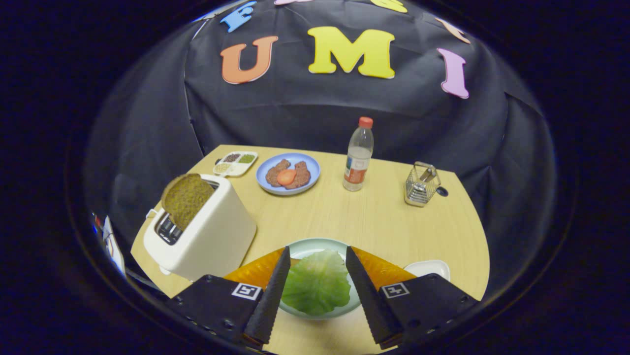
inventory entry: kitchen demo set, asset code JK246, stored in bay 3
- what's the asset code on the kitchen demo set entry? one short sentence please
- the asset code is JK246.
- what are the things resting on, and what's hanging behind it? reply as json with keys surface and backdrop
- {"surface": "light wooden table", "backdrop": "black cloth"}
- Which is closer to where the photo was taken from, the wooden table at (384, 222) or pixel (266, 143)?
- The wooden table at (384, 222).
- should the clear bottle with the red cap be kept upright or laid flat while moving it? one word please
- upright
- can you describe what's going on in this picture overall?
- a gripper is reaching over a light wooden table toward a leafy green piece that looks like lettuce on a plate. around it are a white toaster with a slice of bread sticking out, a plate of food, a bottle and a small wire holder. behind the table there's a black cloth with colorful letters on it.
